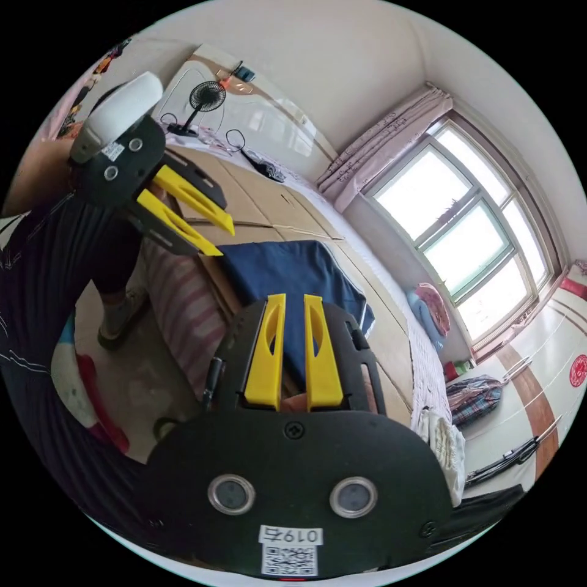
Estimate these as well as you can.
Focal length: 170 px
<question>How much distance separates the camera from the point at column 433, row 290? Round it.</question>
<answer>Roughly 2.0 m.</answer>
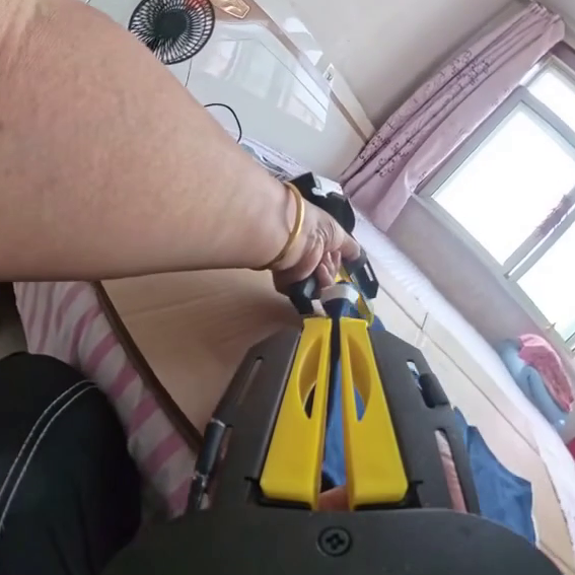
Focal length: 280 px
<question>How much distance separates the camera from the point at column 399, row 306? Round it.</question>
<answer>Roughly 1.0 m.</answer>
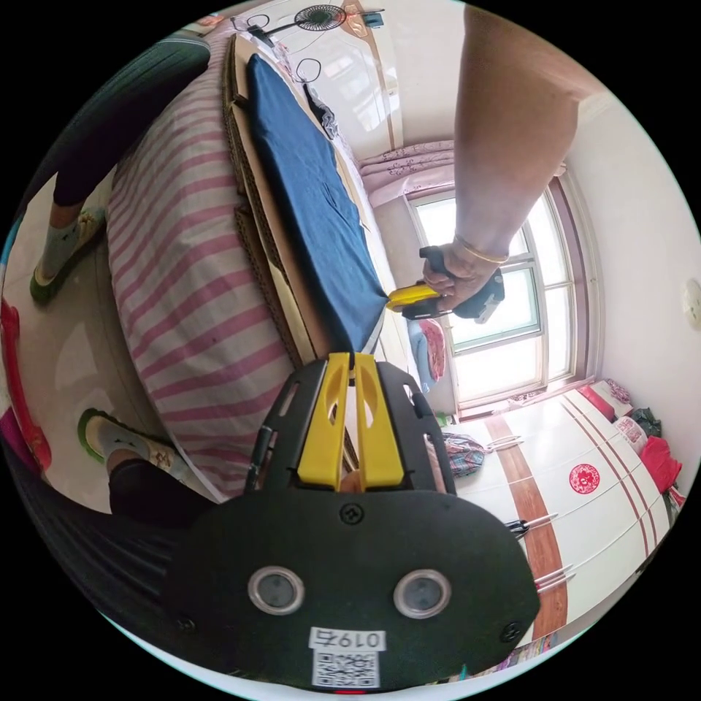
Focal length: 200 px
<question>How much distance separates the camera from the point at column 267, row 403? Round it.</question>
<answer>Roughly 0.3 m.</answer>
